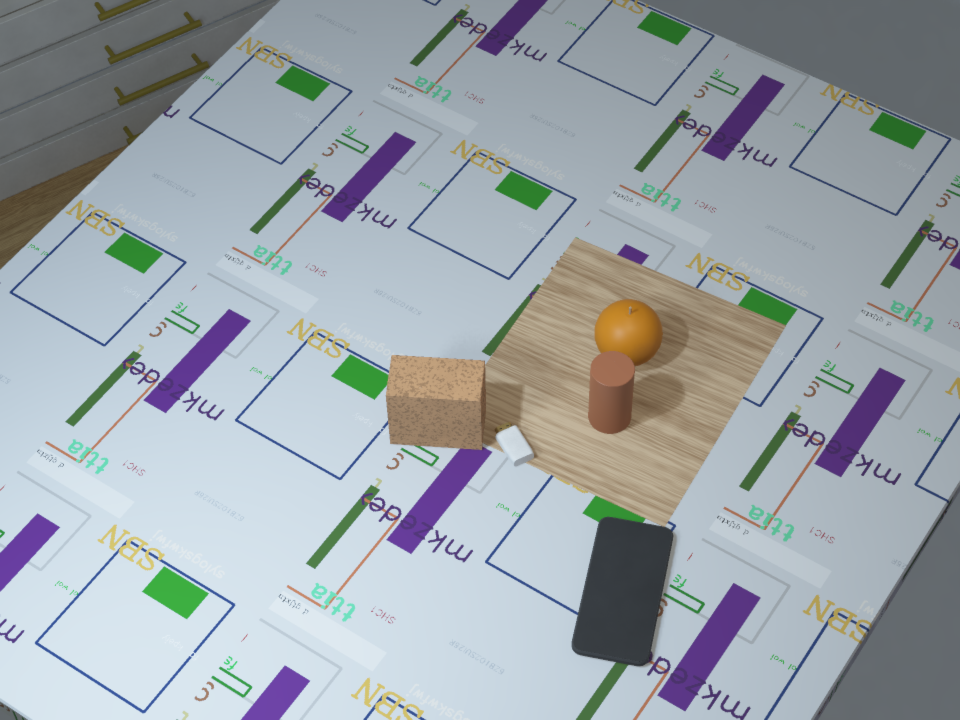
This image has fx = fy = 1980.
The scene depth at the phone near x=622, y=591 is 6.3 feet.
Measured point to point, the phone near x=622, y=591 and the plug near x=513, y=444 are 0.7 feet apart.
The range from the camera to the plug near x=513, y=444 is 6.7 feet.
